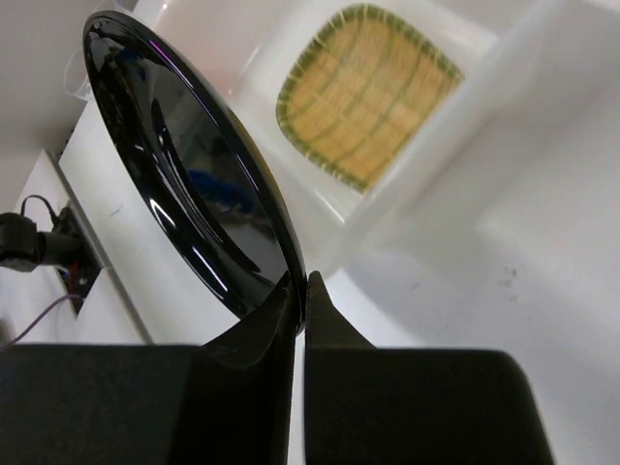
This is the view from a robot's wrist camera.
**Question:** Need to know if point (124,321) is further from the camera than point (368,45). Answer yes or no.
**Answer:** Yes

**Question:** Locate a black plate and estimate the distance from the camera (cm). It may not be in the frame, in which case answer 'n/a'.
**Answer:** (184,165), 19.0 cm

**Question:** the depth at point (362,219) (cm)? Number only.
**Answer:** 39.8

